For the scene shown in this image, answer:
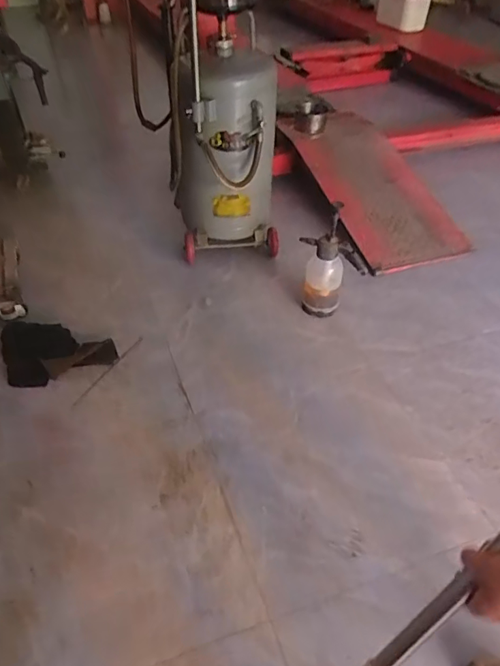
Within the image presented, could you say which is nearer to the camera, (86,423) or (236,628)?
(236,628)

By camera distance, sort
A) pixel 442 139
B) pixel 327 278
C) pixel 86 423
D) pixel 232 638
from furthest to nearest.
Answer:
1. pixel 442 139
2. pixel 327 278
3. pixel 86 423
4. pixel 232 638

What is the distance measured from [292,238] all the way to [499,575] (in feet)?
4.979

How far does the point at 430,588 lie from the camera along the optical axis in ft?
3.395

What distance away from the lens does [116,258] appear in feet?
6.415

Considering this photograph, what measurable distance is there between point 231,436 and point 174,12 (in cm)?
145.7

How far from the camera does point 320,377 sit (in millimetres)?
1482

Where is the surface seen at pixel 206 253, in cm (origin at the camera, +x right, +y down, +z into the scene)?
(-16.2, -29.4, 184.6)

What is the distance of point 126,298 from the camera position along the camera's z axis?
172.0cm

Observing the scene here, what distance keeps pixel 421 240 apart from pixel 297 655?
155.1 centimetres

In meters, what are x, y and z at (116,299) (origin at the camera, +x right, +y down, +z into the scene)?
(-0.464, -0.113, 1.704)

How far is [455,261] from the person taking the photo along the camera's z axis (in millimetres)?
1913

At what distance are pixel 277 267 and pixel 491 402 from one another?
33.10 inches

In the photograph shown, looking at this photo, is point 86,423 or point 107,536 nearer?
point 107,536

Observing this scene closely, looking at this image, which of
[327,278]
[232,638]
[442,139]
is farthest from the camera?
[442,139]

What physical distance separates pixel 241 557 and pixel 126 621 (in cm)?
27.3

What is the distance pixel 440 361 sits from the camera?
1515 mm

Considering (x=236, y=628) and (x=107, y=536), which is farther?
(x=107, y=536)

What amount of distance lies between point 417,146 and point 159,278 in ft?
4.979

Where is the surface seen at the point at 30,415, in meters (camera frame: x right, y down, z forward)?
(-0.602, 0.228, 1.331)

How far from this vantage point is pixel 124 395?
142.5 centimetres

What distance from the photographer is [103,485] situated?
3.954ft

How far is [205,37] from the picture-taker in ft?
5.367
